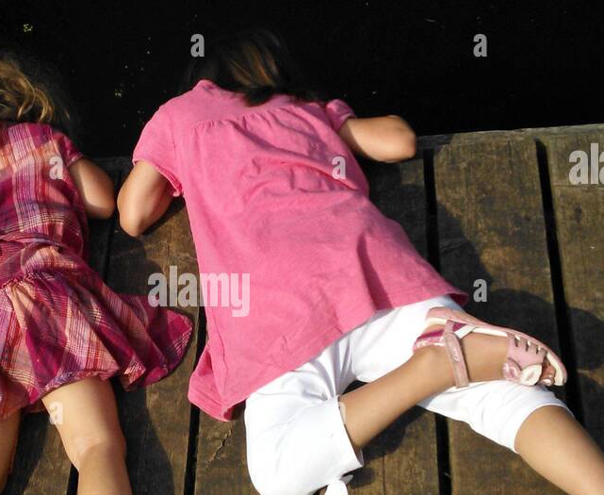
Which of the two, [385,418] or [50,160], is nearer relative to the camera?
[385,418]

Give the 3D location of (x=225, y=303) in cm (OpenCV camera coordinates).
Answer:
(-15, 11, 216)

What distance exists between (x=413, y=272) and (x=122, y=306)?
62cm

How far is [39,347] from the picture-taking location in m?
2.12

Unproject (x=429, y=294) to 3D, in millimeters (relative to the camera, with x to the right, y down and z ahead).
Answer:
(238, 90, 2065)

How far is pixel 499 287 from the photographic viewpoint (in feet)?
7.71

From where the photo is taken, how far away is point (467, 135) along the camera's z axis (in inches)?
103

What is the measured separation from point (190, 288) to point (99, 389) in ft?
1.21

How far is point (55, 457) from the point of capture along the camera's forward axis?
211 centimetres

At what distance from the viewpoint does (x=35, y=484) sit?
207cm

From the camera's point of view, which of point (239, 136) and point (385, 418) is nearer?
point (385, 418)

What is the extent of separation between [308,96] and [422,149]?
0.34m

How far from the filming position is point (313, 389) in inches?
79.1

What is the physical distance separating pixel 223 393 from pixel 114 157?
0.84 meters

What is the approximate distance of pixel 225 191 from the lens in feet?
7.44

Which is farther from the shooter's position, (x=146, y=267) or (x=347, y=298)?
(x=146, y=267)

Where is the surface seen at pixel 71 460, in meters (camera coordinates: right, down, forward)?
(-0.46, 0.42, 2.09)

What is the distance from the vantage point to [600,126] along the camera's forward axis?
8.53ft

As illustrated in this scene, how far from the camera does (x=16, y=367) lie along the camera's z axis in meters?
2.11

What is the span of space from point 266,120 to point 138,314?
497 mm

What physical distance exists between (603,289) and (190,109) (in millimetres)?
952
